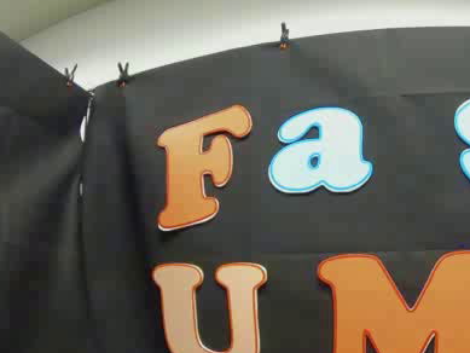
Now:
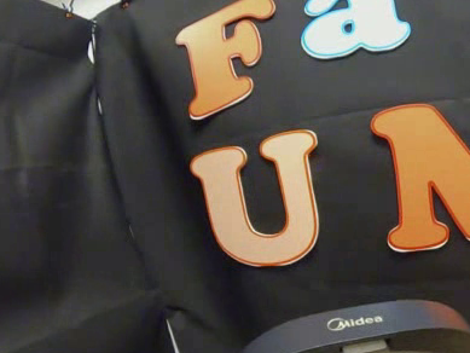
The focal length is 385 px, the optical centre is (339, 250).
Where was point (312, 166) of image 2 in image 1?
[259, 298]
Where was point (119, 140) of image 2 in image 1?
[94, 229]
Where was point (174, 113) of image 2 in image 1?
[146, 216]
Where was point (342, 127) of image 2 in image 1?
[292, 266]
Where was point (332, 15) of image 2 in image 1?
[302, 144]
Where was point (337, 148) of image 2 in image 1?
[285, 285]
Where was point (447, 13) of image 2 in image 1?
[411, 154]
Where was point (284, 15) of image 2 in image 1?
[259, 135]
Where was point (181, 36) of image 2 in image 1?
[163, 138]
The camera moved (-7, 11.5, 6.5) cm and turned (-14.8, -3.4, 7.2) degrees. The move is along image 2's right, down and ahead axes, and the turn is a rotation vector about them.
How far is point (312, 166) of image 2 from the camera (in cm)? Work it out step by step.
In image 1: (259, 298)
Lens distortion: too large to triangulate
Depth by eye ≈ 79.1 cm
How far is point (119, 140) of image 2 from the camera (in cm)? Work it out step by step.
In image 1: (94, 229)
Lens distortion: too large to triangulate
Depth by eye ≈ 91.6 cm
